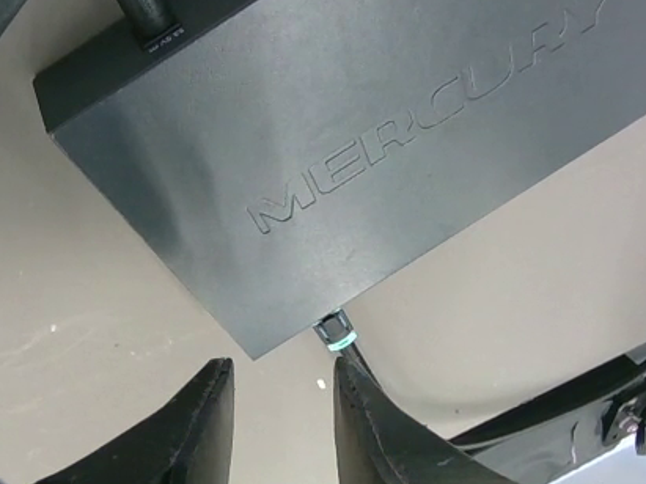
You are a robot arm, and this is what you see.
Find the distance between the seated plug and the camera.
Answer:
about 0.21 m
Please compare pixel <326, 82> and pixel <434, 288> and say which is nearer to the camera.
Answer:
pixel <326, 82>
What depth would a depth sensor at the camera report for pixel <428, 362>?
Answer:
about 0.29 m
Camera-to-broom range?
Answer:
no broom in view
